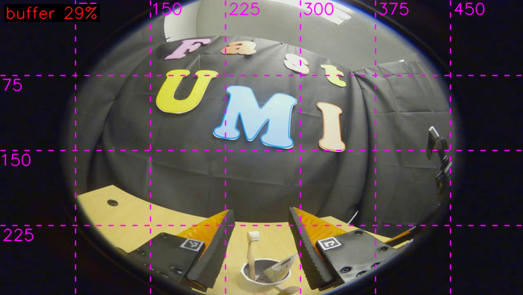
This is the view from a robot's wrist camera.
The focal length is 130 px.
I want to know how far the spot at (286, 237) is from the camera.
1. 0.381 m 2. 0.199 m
1
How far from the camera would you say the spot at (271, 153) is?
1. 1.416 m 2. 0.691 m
2
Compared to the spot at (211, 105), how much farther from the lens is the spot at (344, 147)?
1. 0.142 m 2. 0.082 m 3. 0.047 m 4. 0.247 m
1
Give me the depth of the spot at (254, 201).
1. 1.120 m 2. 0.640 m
2
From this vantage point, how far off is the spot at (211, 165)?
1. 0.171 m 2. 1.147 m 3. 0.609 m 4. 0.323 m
3
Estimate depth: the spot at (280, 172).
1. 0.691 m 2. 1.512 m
1
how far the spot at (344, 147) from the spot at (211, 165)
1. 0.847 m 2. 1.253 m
1
